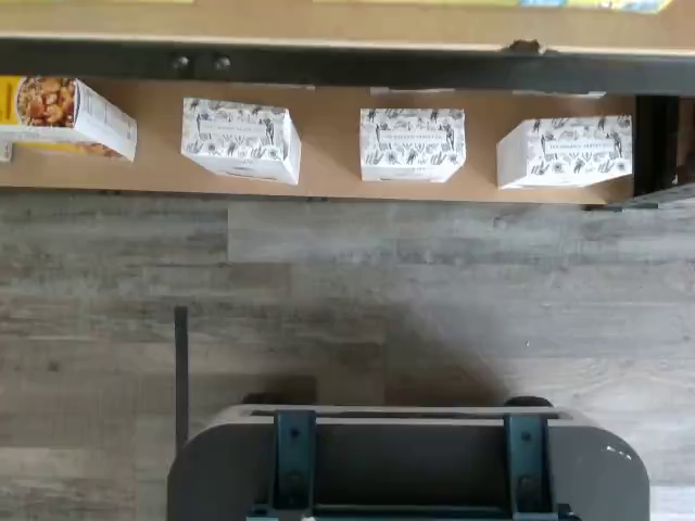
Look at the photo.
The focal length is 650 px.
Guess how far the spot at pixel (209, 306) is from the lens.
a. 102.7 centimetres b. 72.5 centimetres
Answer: a
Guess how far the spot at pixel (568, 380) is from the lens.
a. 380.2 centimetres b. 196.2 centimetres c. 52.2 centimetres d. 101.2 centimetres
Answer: d
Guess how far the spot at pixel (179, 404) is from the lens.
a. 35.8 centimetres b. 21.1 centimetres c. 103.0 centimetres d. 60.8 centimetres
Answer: c
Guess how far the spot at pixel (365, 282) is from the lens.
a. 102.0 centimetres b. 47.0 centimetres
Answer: a
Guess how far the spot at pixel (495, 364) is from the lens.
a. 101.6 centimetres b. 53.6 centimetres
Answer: a
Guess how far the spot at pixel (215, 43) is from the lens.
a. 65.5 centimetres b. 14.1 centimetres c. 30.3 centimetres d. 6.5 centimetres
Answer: c
